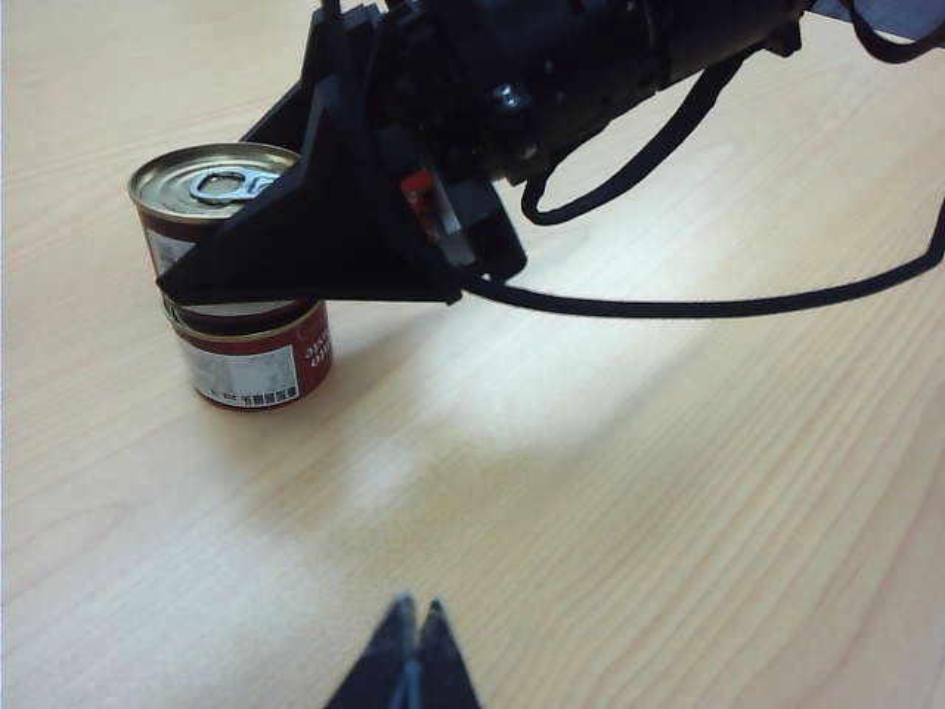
Question for the scene: gripper goes 20 centimetres ahead in its facing direction — is the gold lid at (192, 185) still beyond it? Write 1 for yes and 0 for no. 0
Relative to my fingertips, how far to the side is the gold lid at (192, 185)? Best guess: 8.5 centimetres left.
